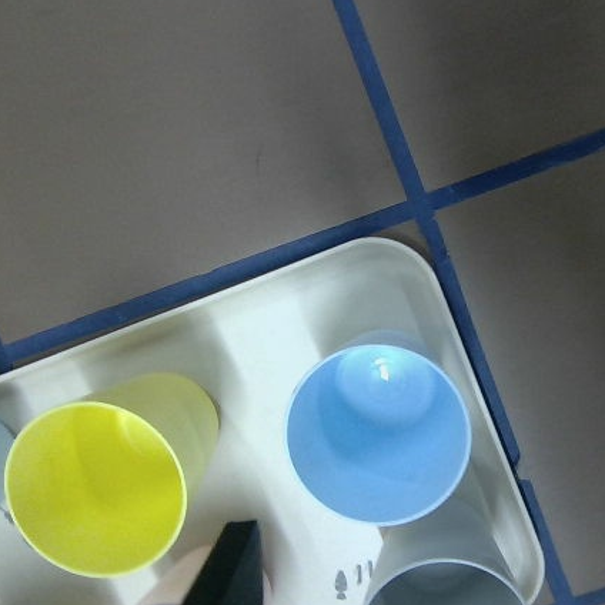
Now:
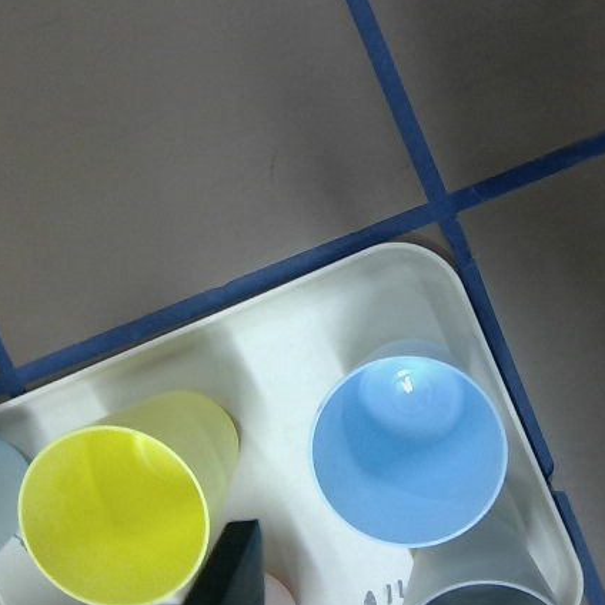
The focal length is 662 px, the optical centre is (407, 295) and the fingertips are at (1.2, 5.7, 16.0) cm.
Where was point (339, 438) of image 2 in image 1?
[314, 422]
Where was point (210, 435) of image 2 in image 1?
[191, 415]
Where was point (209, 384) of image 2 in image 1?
[191, 366]
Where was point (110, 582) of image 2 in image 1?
[90, 552]
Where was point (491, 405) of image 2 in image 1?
[458, 395]
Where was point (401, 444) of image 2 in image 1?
[374, 429]
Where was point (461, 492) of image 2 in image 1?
[428, 476]
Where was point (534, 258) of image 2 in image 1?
[506, 257]
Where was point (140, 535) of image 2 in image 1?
[120, 508]
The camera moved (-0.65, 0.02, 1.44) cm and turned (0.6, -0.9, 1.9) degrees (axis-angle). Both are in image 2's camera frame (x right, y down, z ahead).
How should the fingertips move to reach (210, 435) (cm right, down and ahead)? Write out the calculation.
In image 1: (191, 415)
Lens distortion: small
With the camera's turn undone = (191, 415) rotated by (-0.6, 0.9, -1.9) degrees = (206, 428)
Parallax in y = 428 - 435 = -7 px, too small to triangulate
Depth by eye ≈ 29.7 cm
Right of the camera = (x - centre x) · depth / focal length = (210 - 407) · 29.7 / 662 = -8.8 cm
Down from the camera = (y - centre y) · depth / focal length = (435 - 295) · 29.7 / 662 = 6.3 cm
From the fingertips = (right, down, depth) - fingertips = (-8.8, 6.3, 29.7) - (1.2, 5.7, 16.0) = (-10.0, 0.6, 13.7) cm
Would closing now pinch that exact spot? no
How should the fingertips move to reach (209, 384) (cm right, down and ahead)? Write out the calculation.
In image 1: (191, 366)
Lens distortion: small
With the camera's turn undone = (191, 366) rotated by (-0.6, 0.9, -1.9) degrees = (205, 380)
Parallax in x = 205 - 209 = -4 px, too small to triangulate
Depth by eye ≈ 33.8 cm
Right of the camera = (x - centre x) · depth / focal length = (209 - 407) · 33.8 / 662 = -10.1 cm
Down from the camera = (y - centre y) · depth / focal length = (384 - 295) · 33.8 / 662 = 4.5 cm
From the fingertips = (right, down, depth) - fingertips = (-10.1, 4.5, 33.8) - (1.2, 5.7, 16.0) = (-11.3, -1.2, 17.8) cm
Would closing now pinch that exact spot? no
